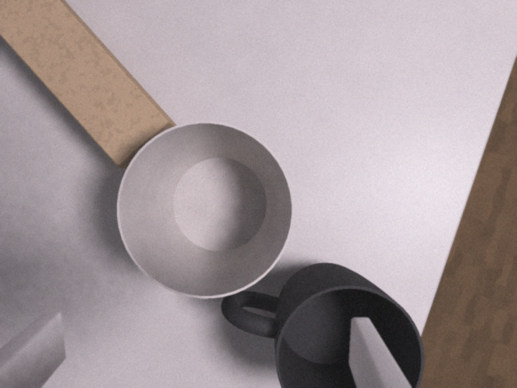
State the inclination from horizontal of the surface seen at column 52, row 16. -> Approx. 0°
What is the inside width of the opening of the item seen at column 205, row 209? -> Approx. 85 mm
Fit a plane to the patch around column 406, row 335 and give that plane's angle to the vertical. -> Approx. 1°
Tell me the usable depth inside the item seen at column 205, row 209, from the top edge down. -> Approx. 66 mm
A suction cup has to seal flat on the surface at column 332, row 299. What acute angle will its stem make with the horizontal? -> Approx. 90°
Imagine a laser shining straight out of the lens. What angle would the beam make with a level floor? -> Approx. 89°
